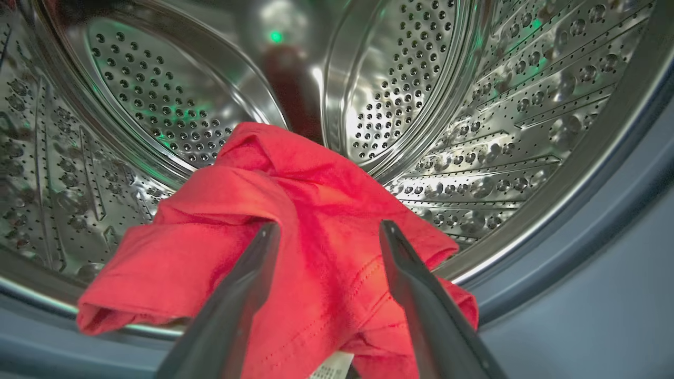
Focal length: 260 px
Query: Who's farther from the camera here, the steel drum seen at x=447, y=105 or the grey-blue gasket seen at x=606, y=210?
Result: the steel drum
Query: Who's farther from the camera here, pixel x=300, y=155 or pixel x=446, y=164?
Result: pixel x=446, y=164
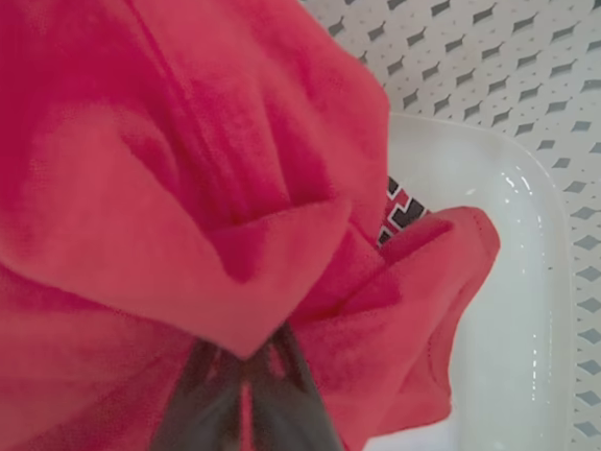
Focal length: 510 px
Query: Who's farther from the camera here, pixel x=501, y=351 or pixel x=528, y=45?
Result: pixel x=501, y=351
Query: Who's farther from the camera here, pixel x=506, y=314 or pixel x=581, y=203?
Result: pixel x=506, y=314
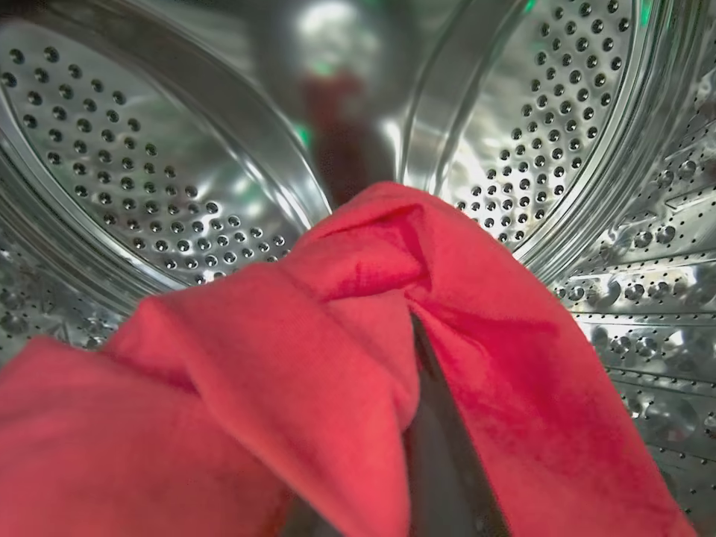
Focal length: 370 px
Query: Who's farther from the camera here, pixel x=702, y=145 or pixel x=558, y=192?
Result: pixel x=558, y=192
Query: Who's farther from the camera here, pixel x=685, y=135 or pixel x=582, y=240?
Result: pixel x=582, y=240
